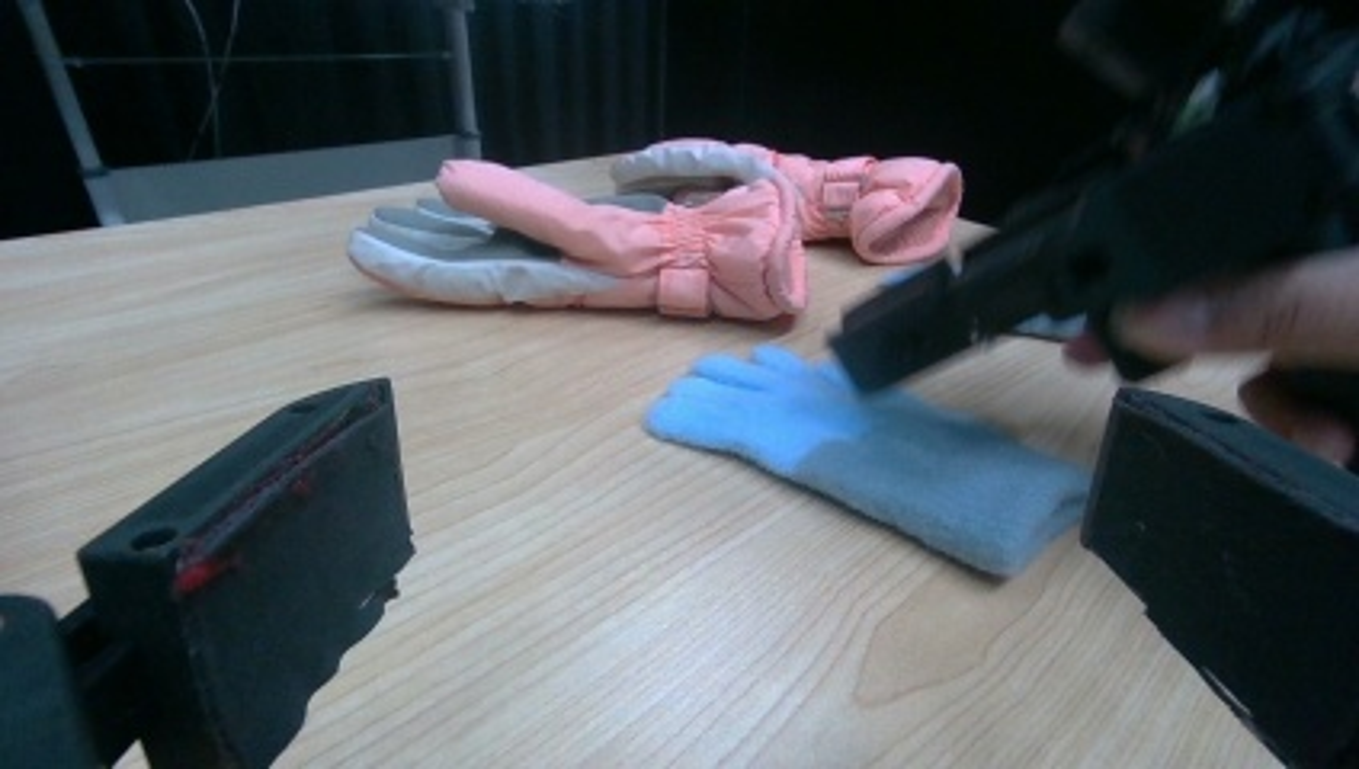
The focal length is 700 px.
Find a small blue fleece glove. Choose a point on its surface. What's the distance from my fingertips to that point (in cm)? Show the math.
Where the fingertips would meet: pixel (739, 431), depth ≈ 11.4 cm
Small blue fleece glove: pixel (899, 456), depth ≈ 20.8 cm
Ahead = object depth - fingertip depth = 20.8 - 11.4 = 9.4 cm
Right of the fingertips ≈ 5.6 cm
Down from the fingertips ≈ 1.4 cm
Straight-line distance = √(ahead² + right² + down²) = √(9.4² + 5.6² + 1.4²) = 11.0 cm
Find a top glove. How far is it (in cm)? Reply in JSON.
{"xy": [886, 203], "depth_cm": 37.5}
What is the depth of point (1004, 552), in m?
0.176
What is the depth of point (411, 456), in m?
0.221
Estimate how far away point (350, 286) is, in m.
0.339
